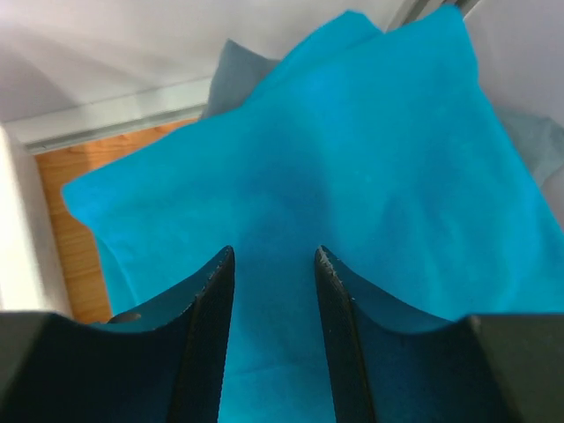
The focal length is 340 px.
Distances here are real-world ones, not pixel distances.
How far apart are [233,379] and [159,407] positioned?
0.09m

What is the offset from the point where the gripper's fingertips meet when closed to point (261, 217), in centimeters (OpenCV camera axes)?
(-0.6, -1.7, 0.4)

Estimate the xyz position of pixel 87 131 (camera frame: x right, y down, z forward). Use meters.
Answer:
(-0.150, -0.062, 0.266)

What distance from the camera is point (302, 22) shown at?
23.9cm

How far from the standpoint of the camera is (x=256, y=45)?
25.3 centimetres

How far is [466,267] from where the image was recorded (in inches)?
5.66

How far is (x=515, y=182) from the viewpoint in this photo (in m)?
0.14

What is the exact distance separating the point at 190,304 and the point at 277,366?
75 mm

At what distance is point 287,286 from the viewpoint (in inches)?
5.84

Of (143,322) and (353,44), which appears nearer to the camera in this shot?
(143,322)

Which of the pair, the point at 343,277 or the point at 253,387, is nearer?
the point at 343,277

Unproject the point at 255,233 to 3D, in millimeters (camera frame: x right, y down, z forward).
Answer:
(-10, 10, 153)

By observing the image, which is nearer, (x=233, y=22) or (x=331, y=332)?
(x=331, y=332)

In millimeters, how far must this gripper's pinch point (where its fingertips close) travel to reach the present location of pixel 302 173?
39

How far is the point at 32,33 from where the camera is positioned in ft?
0.61

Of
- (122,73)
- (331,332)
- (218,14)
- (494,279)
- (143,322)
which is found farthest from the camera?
(122,73)

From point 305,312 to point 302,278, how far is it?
0.01 m

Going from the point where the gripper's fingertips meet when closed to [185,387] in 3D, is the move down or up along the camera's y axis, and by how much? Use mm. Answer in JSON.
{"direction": "down", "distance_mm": 17}

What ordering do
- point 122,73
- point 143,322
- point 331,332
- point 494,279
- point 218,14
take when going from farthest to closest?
point 122,73 > point 218,14 > point 494,279 > point 331,332 > point 143,322

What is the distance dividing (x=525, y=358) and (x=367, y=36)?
16.0 cm

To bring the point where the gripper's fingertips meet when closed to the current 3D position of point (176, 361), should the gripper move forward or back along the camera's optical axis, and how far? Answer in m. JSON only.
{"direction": "back", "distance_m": 0.083}

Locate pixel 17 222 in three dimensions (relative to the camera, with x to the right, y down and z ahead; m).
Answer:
(-0.119, 0.006, 0.154)

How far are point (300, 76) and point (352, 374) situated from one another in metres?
0.12

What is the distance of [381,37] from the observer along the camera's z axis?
0.15m

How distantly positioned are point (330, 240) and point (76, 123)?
23.1 centimetres

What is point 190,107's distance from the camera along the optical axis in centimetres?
27.8

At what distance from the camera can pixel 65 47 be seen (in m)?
0.20
